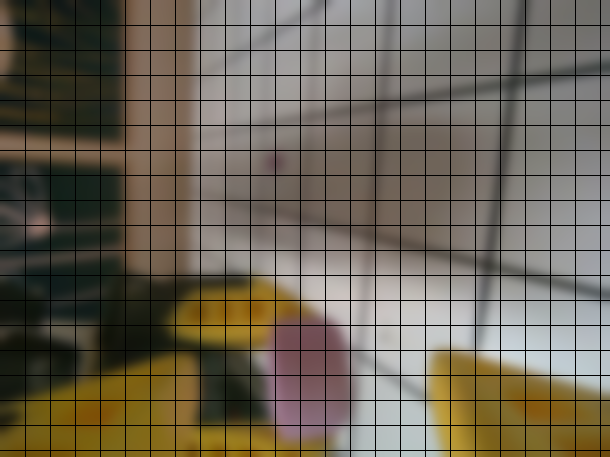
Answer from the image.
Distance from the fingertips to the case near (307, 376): 28 mm.
